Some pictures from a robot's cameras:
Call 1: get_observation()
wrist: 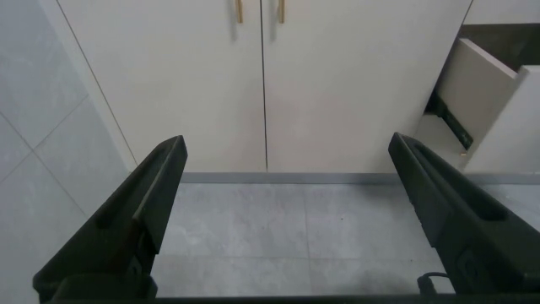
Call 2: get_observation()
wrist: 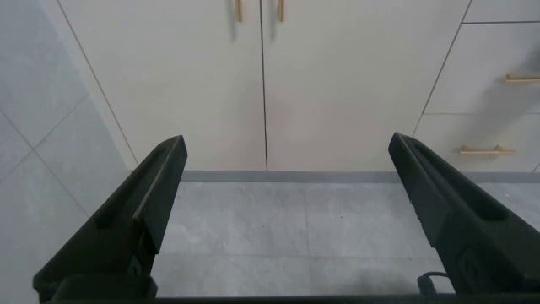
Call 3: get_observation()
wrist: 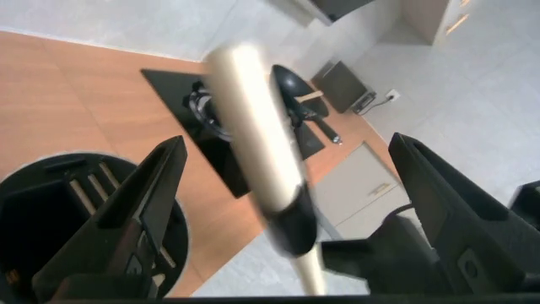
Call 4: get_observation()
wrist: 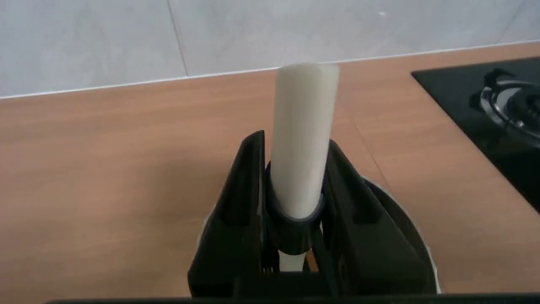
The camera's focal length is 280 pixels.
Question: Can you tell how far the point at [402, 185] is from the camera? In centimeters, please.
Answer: 44.3

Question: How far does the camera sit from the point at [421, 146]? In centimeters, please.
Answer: 46.8

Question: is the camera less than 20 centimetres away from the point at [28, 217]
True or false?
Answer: False.

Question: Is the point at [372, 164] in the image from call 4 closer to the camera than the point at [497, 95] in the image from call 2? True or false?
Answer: True.

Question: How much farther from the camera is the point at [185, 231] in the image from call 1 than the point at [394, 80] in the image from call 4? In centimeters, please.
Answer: 24.7

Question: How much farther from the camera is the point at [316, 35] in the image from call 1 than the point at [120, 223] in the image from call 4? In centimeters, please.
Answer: 19.9

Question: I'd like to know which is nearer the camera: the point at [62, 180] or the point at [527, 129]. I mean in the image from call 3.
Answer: point at [62, 180]

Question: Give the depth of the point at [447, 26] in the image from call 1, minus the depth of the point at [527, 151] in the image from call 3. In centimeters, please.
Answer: -103.0

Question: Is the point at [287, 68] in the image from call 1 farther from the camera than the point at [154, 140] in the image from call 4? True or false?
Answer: True.

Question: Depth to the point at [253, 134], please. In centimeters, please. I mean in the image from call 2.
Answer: 78.9

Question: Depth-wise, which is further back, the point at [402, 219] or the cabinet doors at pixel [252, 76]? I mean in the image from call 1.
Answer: point at [402, 219]

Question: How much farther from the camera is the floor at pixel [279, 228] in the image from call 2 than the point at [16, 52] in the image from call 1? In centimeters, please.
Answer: 37.0

